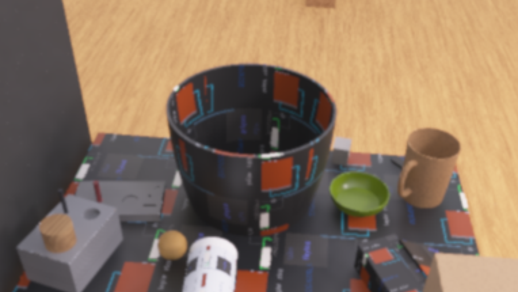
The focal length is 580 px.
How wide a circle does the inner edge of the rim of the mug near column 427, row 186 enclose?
8.5 cm

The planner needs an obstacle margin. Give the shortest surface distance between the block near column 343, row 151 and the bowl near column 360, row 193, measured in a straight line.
5.6 cm

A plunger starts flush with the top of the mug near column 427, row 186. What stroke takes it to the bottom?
10.7 cm

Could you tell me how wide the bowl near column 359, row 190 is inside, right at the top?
9.6 cm

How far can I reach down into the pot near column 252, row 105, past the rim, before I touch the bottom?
17.5 cm

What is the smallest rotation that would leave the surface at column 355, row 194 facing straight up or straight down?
1°

